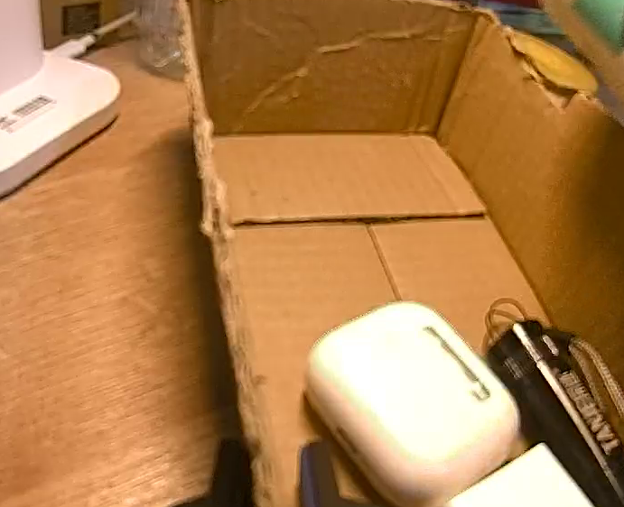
<question>Tell me whether the black flashlight at [587, 435] is closer to the camera than the point at [358, 57]. Answer in JSON.</question>
<answer>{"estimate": true}</answer>
<question>Okay, the point at [113, 428] versus the open cardboard box at [614, 245]: which one's closer to the camera? Answer in JSON.</question>
<answer>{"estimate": "point at [113, 428]"}</answer>
<question>I wonder if the white earbud case at [406, 403] is further away from the camera than the point at [120, 126]. Answer in JSON.</question>
<answer>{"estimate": false}</answer>
<question>I'm trying to tell which is farther from the camera, the point at [5, 459] or the point at [410, 17]. Answer in JSON.</question>
<answer>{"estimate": "point at [410, 17]"}</answer>
<question>How far into the scene is the point at [477, 246], counting from the camera in millimetres? Answer in JSON.</question>
<answer>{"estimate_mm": 205}</answer>
<question>how far is the point at [358, 57] from the point at [477, 246] in real life
Measure in millimetres. Answer in JSON.</question>
<answer>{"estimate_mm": 88}</answer>
